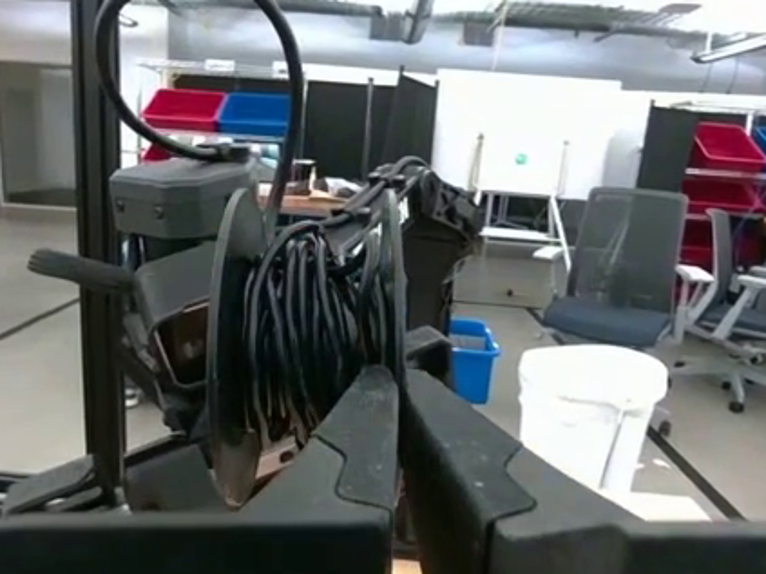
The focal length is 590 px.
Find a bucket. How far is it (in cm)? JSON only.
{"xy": [591, 395], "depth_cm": 168.6}
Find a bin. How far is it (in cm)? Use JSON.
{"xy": [475, 344], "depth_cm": 217.1}
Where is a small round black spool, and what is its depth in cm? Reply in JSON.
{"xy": [241, 241], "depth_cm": 12.9}
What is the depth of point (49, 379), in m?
2.897
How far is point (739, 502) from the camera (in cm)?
225.3
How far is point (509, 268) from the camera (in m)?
5.523
